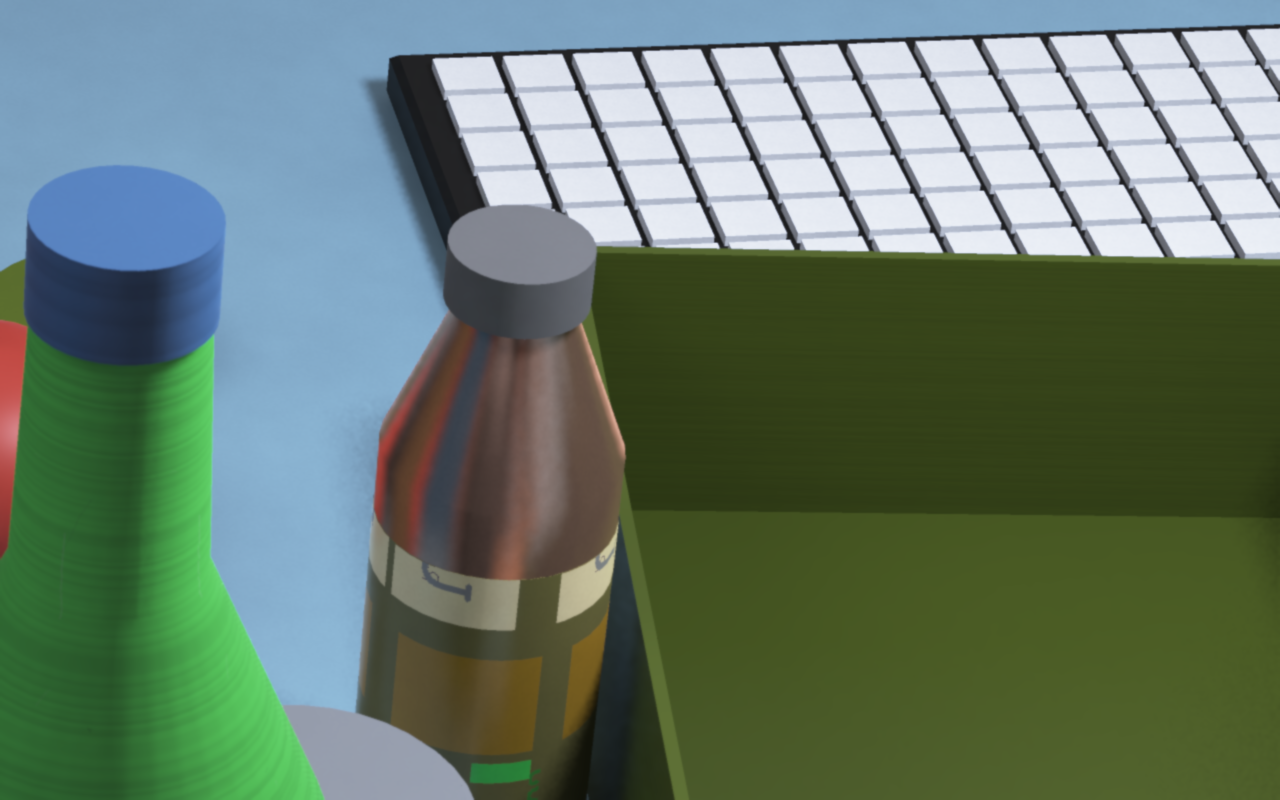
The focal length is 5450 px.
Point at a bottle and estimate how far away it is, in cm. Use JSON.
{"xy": [498, 518], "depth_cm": 110.0}
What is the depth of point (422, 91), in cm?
142.8
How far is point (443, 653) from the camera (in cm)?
112.1
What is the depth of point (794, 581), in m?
1.279
